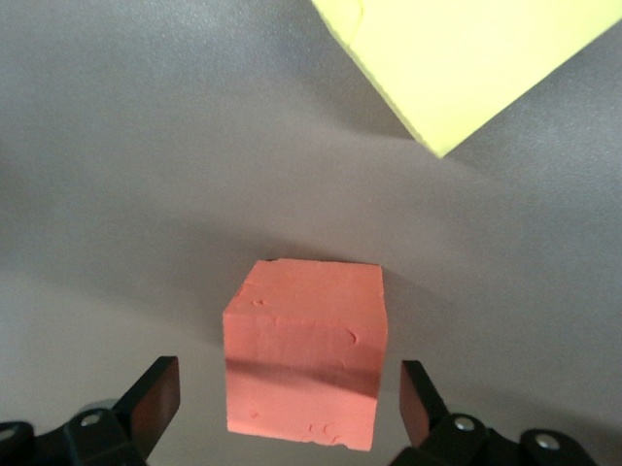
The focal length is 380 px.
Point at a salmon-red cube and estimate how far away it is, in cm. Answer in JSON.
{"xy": [306, 355], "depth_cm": 14.1}
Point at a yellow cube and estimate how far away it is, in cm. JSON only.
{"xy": [466, 57], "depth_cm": 10.2}
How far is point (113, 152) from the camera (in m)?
0.19
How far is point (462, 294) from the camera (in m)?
0.19
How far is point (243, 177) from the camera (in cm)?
18.3
